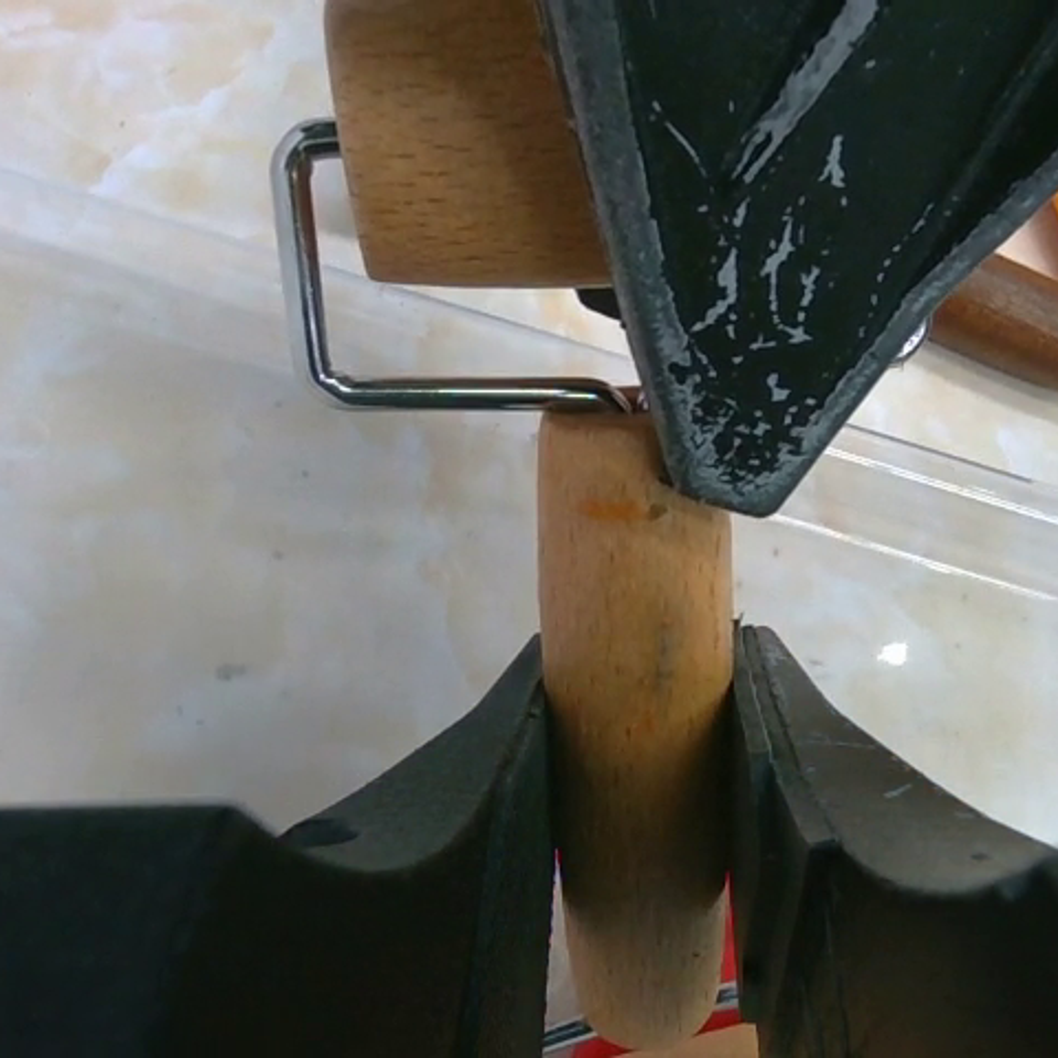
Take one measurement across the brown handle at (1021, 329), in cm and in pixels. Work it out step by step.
Real span ~ 2.5 cm
Edge pixels: (1003, 370), (1046, 276)
Apparent span = sqrt((1046 - 1003)**2 + (370 - 276)**2) = 103 px
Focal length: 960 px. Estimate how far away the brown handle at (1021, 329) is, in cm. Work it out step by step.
Distance from the camera = focal length * real span / apparent span = 960 * 2.5 / 103 = 23.3 cm
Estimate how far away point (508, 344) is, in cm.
23.0
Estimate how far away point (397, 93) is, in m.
0.08
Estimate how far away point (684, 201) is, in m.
0.08
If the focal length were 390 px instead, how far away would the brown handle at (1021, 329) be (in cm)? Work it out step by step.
Distance from the camera = focal length * real span / apparent span = 390 * 2.5 / 103 = 9.5 cm
